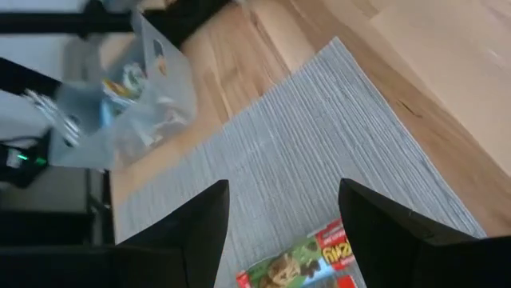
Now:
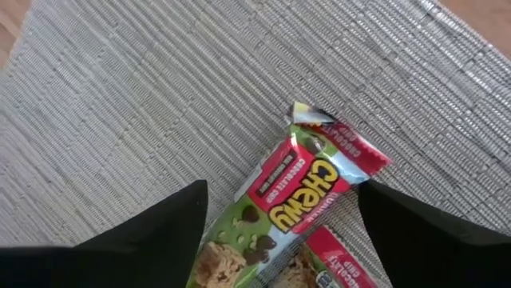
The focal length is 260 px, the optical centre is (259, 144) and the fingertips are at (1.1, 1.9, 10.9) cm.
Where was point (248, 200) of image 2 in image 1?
[314, 239]
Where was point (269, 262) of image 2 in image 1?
[312, 280]
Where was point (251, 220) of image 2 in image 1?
[312, 249]
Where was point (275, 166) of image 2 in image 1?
[333, 227]
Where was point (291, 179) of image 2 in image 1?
[340, 236]
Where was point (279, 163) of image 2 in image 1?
[336, 227]
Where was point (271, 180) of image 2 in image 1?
[330, 233]
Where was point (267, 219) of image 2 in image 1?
[320, 252]
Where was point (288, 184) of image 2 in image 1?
[338, 238]
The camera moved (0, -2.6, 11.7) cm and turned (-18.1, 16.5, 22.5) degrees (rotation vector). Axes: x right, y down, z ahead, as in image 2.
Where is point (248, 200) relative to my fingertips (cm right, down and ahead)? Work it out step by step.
In image 1: (314, 239)
Lens distortion: small
With the camera's turn undone = (314, 239) rotated by (18.1, -16.5, -22.5) degrees = (253, 141)
Parallax in y = 141 - 200 = -59 px
Pixels from centre = 141 - 144 = -3 px
Depth = (focal length * move down - pixels from centre * move ahead) / parallax = (260 * (-2.6) - (-3) * 11.7) / (-59) = (-676 - (-35.1)) / (-59) = -640.9 / (-59) = 10.9 cm
Right of the camera = (x - centre x) * depth / focal length = (248 - 259) * 10.9 / 260 = -0.5 cm
Down from the camera = (y - centre y) * depth / focal length = (200 - 144) * 10.9 / 260 = 2.3 cm
Offset = (right, down, depth) - fingertips = (-0.5, 2.3, 10.9) - (1.1, 1.9, 10.9) = (-1.6, 0.4, 0.0) cm
Is that point where the fingertips would close? yes
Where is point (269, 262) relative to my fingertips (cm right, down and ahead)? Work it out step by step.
In image 1: (312, 280)
Lens distortion: small
With the camera's turn undone = (312, 280) rotated by (18.1, -16.5, -22.5) degrees = (263, 174)
Parallax in y = 174 - 262 = -88 px
Pixels from centre = 174 - 144 = 30 px
Depth = (focal length * move down - pixels from centre * move ahead) / parallax = (260 * (-2.6) - 30 * 11.7) / (-88) = (-676 - 351) / (-88) = -1027 / (-88) = 11.7 cm
Right of the camera = (x - centre x) * depth / focal length = (269 - 259) * 11.7 / 260 = 0.5 cm
Down from the camera = (y - centre y) * depth / focal length = (262 - 144) * 11.7 / 260 = 5.3 cm
Offset = (right, down, depth) - fingertips = (0.5, 5.3, 11.7) - (1.1, 1.9, 10.9) = (-0.6, 3.4, 0.8) cm
Is that point where the fingertips would close? no
